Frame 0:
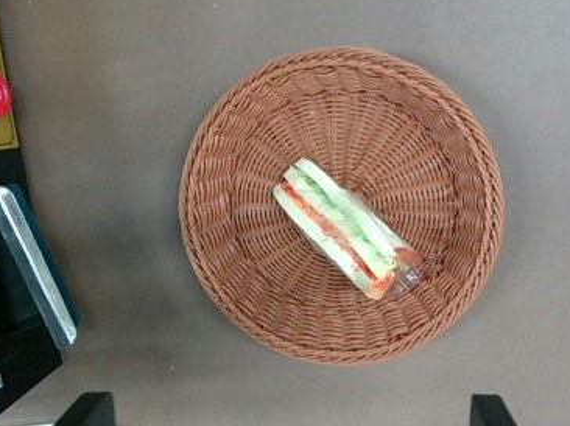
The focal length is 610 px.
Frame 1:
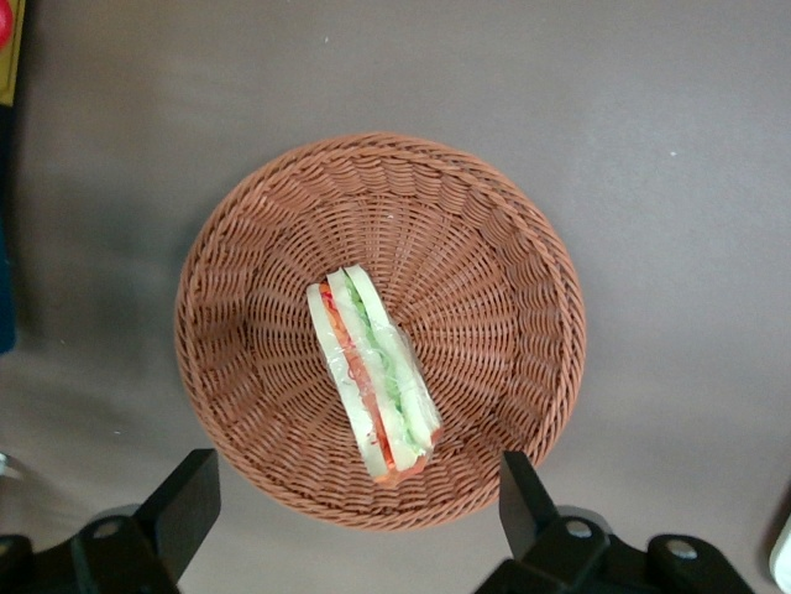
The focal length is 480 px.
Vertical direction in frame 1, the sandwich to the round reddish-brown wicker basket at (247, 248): up.
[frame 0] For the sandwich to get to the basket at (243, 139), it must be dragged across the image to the left.
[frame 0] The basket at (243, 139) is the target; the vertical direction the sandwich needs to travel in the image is up.
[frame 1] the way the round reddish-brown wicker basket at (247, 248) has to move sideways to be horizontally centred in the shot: right.
